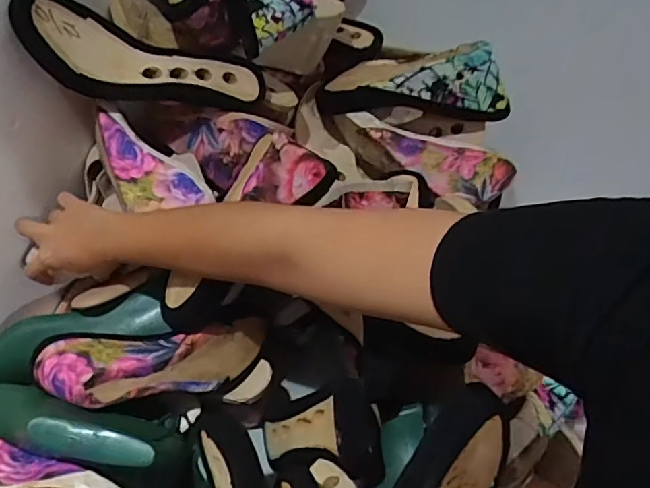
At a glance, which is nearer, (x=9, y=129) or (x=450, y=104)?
(x=9, y=129)

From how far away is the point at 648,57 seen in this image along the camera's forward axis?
0.754 meters

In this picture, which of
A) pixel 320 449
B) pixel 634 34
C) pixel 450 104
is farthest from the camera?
pixel 634 34

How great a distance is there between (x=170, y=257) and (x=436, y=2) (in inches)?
28.98

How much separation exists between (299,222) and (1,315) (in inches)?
16.18

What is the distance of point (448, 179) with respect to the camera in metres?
0.631

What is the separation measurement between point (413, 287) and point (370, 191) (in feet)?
0.528

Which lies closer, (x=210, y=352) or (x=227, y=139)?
(x=210, y=352)

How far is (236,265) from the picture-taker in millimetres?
417

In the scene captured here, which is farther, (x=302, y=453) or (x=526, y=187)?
(x=526, y=187)

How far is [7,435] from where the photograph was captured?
1.493 feet

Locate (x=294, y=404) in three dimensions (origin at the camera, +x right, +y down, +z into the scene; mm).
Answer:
(-31, 163, 547)

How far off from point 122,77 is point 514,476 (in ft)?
1.783

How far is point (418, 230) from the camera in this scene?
345 millimetres

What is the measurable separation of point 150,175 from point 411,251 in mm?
330

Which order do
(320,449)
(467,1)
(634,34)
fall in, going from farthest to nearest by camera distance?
(467,1), (634,34), (320,449)

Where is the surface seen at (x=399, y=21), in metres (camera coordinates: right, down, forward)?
(0.136, -0.402, 0.976)

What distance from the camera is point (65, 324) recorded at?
560 millimetres

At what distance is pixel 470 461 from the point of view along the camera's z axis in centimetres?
36.6

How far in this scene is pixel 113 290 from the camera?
1.830 ft

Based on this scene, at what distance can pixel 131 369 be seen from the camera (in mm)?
484

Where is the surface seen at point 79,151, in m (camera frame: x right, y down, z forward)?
(-0.293, -0.110, 0.642)

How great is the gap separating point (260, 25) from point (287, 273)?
12.30 inches
